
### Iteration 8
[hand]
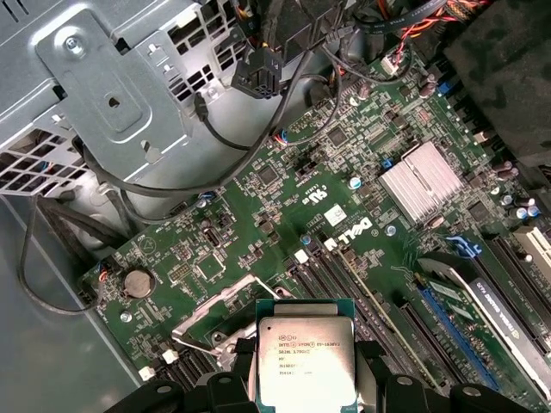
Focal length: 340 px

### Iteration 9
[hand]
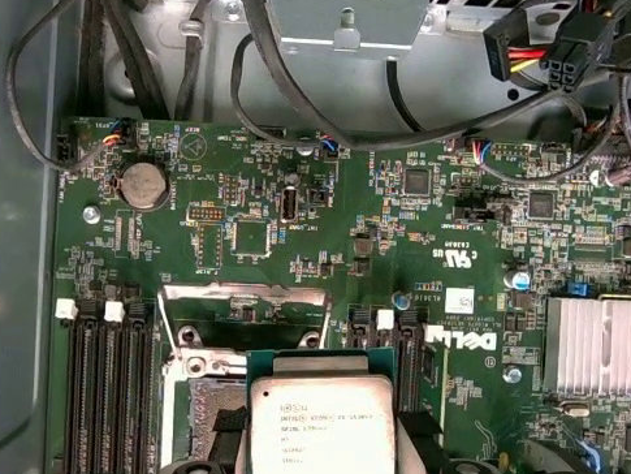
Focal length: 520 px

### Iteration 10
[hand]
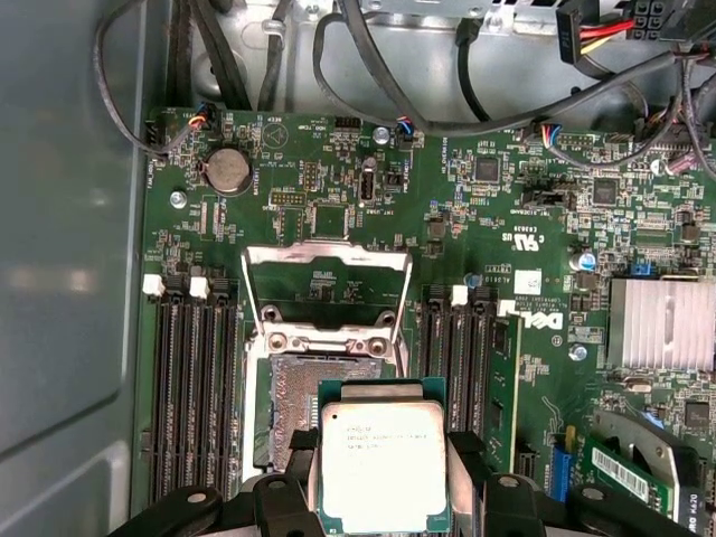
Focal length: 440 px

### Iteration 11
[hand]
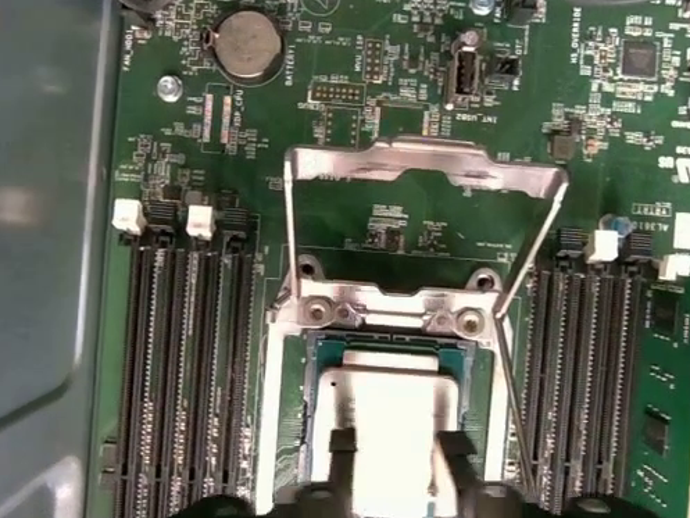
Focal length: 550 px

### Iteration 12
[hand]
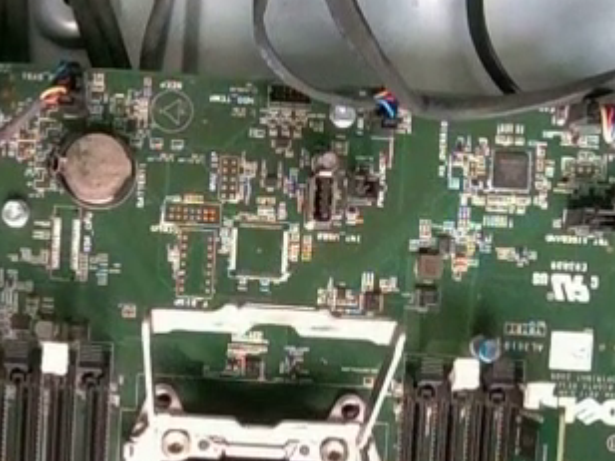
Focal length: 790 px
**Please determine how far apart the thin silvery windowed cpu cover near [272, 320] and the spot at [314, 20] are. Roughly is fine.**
Approximately 4 in

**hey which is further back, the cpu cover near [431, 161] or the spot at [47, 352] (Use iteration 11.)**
The spot at [47, 352]

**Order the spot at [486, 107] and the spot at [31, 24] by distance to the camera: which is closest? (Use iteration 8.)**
The spot at [31, 24]

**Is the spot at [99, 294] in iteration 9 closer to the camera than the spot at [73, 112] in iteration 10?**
No

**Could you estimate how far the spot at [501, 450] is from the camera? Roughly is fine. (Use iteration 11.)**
Approximately 7 in

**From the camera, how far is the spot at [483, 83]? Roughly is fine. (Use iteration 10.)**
Approximately 9 in

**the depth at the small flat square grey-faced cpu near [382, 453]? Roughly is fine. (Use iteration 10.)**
Approximately 6 in

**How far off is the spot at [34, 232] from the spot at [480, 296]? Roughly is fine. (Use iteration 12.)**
Approximately 5 in

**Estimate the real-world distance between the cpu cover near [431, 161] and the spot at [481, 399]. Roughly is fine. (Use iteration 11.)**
Approximately 4 in

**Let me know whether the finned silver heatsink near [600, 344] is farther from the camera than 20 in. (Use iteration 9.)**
No

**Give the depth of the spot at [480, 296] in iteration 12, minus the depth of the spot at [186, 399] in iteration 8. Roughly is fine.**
6 in

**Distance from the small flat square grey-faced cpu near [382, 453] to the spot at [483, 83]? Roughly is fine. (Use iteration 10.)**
Approximately 7 in

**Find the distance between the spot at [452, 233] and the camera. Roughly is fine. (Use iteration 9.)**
Approximately 9 in

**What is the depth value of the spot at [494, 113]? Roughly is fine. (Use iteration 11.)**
Approximately 7 in

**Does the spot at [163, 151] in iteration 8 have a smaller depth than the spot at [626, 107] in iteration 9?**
Yes

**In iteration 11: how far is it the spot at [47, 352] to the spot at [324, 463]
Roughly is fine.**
Approximately 3 in

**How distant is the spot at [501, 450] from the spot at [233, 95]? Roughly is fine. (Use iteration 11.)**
Approximately 5 in

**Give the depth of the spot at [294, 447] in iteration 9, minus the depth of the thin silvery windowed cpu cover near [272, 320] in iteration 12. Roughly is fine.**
-4 in

